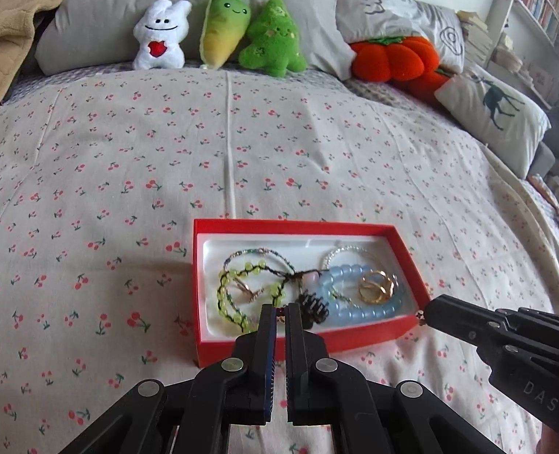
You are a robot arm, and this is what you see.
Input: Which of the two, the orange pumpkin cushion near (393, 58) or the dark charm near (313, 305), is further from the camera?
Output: the orange pumpkin cushion
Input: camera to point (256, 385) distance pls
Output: 65 mm
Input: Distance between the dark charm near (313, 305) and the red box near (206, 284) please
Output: 72 mm
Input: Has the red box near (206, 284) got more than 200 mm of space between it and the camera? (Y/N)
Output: N
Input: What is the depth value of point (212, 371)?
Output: 68 mm
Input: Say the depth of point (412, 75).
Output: 672 mm
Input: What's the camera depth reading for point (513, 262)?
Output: 324 mm
